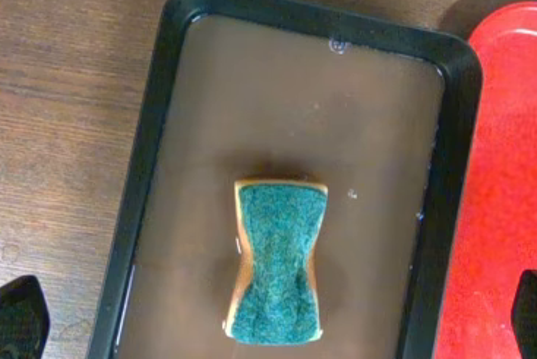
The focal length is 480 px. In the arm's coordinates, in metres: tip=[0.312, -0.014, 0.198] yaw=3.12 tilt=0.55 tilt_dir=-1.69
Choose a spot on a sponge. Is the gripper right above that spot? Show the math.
Sponge: pixel (281, 261)
Going straight down, the gripper lands at: (261, 218)
Gap right in the image ~ 0.012 m
Gap up in the image ~ -0.025 m
Image right, in the arm's axes = (cos(yaw), sin(yaw)) = (cos(3.12), sin(3.12)) = (-1.000, 0.022)
Image up, in the arm's axes = (-sin(yaw), cos(yaw)) = (-0.022, -1.000)
Move = gap right * image right + gap up * image up = 0.012 * (-1.000, 0.022) + (-0.025) * (-0.022, -1.000) = (-0.011, 0.025) m
Goal = tip + move = (0.312, -0.014) + (-0.011, 0.025) = (0.301, 0.011) m
Distance to move = sqrt((-0.011)**2 + 0.025**2) = 0.027 m
Lined up (within 0.02 m)? 0.027 >= 0.02, so no
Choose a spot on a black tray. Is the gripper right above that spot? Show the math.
Black tray: pixel (139, 160)
Going straight down, the gripper lands at: (261, 218)
Gap right in the image ~ -0.070 m
Gap up in the image ~ 0.032 m
Image right, in the arm's axes = (cos(yaw), sin(yaw)) = (cos(3.12), sin(3.12)) = (-1.000, 0.022)
Image up, in the arm's axes = (-sin(yaw), cos(yaw)) = (-0.022, -1.000)
Move = gap right * image right + gap up * image up = -0.070 * (-1.000, 0.022) + 0.032 * (-0.022, -1.000) = (0.069, -0.034) m
Goal = tip + move = (0.312, -0.014) + (0.069, -0.034) = (0.381, -0.048) m
Distance to move = sqrt(0.069**2 + (-0.034)**2) = 0.077 m
Lined up (within 0.02 m)? 0.077 >= 0.02, so no
